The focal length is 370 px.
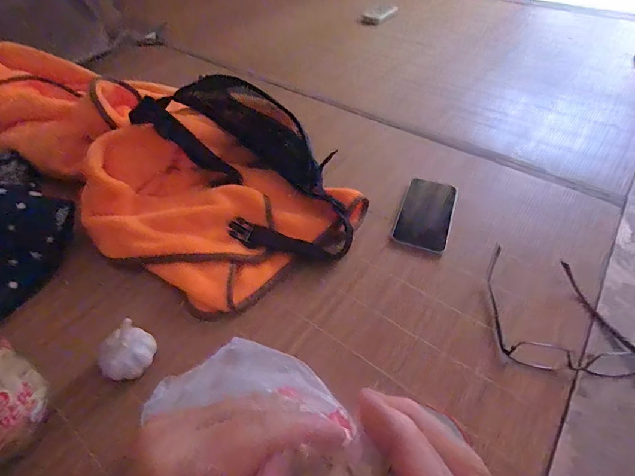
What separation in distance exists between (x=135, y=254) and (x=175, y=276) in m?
0.068

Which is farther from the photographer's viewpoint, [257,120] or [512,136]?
[512,136]

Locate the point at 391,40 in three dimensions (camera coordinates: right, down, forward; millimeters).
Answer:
(198, -542, 1046)

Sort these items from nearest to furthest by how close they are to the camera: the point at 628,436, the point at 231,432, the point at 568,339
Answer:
the point at 231,432
the point at 628,436
the point at 568,339

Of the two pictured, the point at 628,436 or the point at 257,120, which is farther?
the point at 257,120

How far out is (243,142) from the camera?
1.941 ft

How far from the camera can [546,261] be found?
19.86 inches

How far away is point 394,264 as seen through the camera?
0.500 m

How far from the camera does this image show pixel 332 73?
910mm

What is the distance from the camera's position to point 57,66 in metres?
0.772

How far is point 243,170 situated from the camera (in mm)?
566

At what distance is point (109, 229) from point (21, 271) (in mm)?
125

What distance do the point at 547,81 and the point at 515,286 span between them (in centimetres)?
64.9

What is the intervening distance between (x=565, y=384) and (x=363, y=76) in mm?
749

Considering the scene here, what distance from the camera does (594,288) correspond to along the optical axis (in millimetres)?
492

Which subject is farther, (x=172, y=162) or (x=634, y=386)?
(x=172, y=162)

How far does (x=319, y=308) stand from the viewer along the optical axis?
1.463 feet

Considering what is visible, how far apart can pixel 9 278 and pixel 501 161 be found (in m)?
0.747

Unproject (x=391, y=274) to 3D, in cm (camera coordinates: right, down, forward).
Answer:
(9.3, 4.7, 48.9)

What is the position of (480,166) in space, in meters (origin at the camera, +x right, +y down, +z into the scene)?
(0.260, -0.116, 0.632)

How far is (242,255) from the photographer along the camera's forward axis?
0.473 m

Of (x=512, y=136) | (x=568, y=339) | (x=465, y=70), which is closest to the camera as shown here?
(x=568, y=339)

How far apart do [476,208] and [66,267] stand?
582 mm
